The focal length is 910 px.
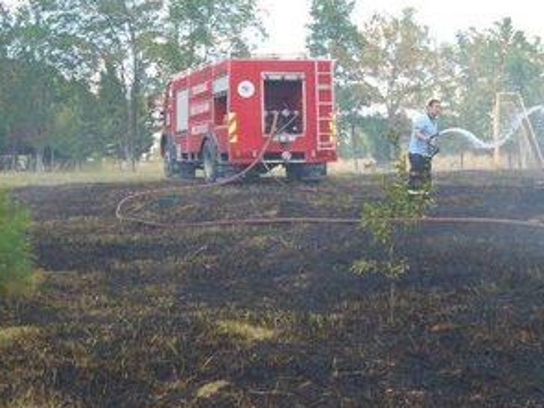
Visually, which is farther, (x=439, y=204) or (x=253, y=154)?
(x=253, y=154)

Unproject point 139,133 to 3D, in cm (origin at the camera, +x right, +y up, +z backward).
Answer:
(-823, 437, -5664)

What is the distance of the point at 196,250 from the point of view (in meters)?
11.2

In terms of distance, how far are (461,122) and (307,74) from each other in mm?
39359

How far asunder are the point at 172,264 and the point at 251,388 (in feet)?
15.7

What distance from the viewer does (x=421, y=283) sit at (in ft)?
27.7

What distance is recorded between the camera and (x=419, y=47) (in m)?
54.9

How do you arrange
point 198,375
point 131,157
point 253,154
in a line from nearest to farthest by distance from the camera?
point 198,375 < point 253,154 < point 131,157

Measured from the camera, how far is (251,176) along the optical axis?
2179 cm

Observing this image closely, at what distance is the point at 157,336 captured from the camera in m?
6.90

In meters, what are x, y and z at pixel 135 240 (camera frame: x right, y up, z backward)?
(-1.83, -0.49, -12.31)

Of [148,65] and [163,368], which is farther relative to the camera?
[148,65]

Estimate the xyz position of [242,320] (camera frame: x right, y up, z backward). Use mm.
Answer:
(-236, -935, -7383)

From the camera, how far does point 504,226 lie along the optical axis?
1265 centimetres

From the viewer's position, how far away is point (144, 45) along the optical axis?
5084 centimetres

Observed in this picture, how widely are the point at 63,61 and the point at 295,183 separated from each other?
119 ft

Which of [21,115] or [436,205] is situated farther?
[21,115]

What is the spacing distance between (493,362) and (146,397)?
2234 mm

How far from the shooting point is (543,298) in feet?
25.5

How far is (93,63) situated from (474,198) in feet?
133

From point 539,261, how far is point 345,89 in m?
46.6

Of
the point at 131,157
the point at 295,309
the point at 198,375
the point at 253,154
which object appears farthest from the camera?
the point at 131,157

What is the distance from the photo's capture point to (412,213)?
869 centimetres
